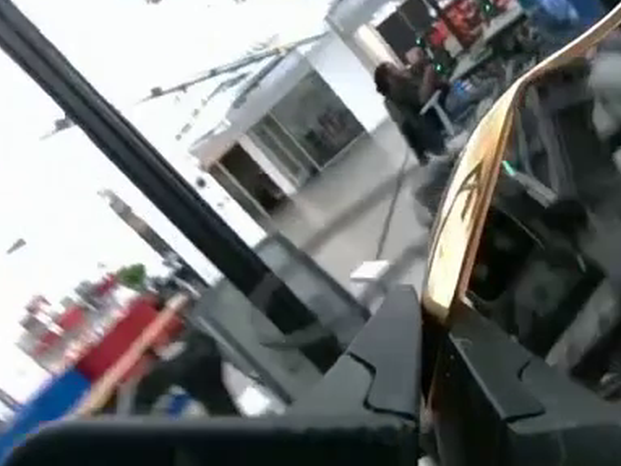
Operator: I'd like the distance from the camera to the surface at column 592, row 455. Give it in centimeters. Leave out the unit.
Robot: 4
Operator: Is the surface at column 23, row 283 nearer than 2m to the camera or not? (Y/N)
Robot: N
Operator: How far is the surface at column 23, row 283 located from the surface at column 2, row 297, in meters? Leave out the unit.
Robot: 0.16
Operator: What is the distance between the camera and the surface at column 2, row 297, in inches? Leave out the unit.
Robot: 163
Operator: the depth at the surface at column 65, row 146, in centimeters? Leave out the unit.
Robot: 407
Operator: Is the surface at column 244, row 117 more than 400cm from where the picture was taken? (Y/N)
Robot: Y
